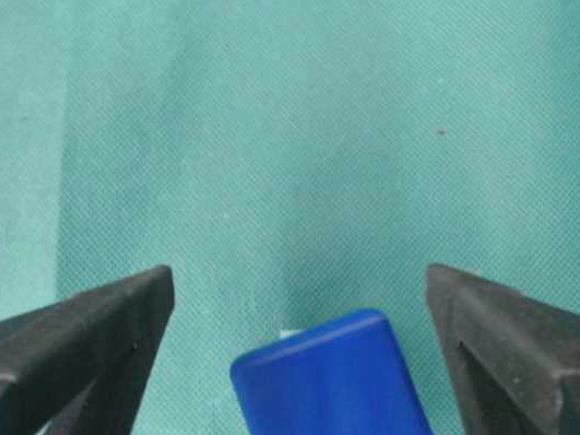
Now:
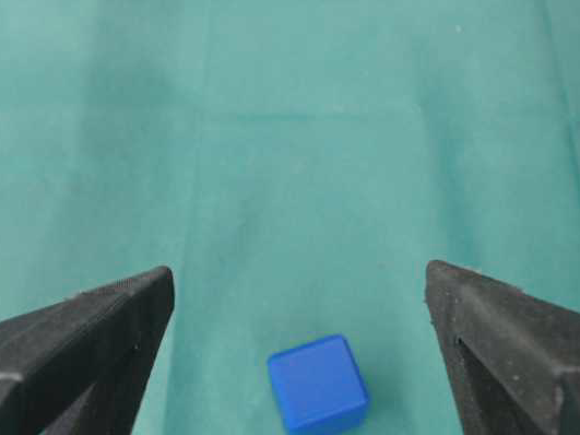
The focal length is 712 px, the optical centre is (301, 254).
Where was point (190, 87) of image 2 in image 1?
out of view
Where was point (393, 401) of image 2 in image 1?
hidden
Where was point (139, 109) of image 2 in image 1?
out of view
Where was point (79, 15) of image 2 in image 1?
out of view
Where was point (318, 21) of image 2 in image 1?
out of view
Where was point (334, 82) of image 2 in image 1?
out of view
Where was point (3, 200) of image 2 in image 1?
out of view
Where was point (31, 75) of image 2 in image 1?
out of view
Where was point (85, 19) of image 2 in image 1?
out of view
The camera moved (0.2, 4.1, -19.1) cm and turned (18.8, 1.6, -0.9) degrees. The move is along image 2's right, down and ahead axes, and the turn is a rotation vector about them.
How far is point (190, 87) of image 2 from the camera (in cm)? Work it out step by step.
Match in image 1: out of view, so can't triangulate
Estimated depth ≈ 48.3 cm
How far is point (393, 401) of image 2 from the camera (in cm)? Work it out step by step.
Match in image 1: hidden, so can't triangulate
Estimated depth ≈ 39.0 cm
